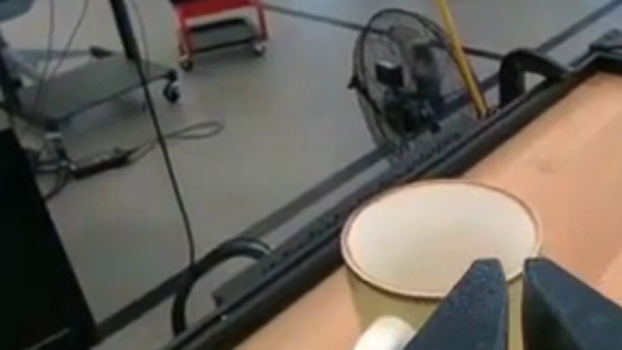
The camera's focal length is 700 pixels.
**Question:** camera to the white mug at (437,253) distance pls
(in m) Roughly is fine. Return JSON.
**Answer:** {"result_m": 0.34}

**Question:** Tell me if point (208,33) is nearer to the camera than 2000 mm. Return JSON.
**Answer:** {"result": false}

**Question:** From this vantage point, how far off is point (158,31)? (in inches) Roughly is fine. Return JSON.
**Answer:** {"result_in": 161}

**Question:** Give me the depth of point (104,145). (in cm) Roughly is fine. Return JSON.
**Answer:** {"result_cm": 303}

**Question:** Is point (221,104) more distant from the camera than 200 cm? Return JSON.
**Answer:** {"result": true}

